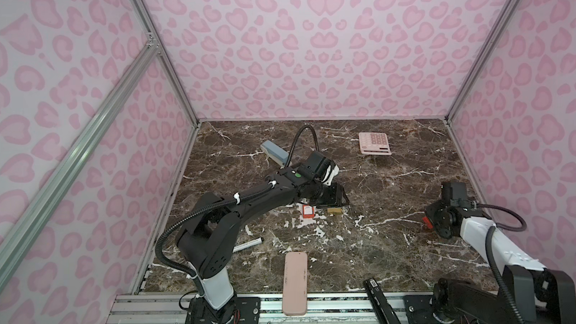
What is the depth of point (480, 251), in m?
0.552
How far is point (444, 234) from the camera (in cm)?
79.3
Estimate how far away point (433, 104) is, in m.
1.217
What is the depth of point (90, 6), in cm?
69.1
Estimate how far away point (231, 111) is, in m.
1.236
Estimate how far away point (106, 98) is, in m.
0.745
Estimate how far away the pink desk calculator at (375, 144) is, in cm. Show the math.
Actual size ≈ 12.6 cm
Endpoints: (360, 142), (390, 145)
Size in pixels = √((390 − 360)² + (145 − 142)²) = 30 px
Focal length ≈ 270 px
Depth = focal length × actual size ÷ size in pixels = 270 × 12.6 ÷ 30 = 113.4 cm
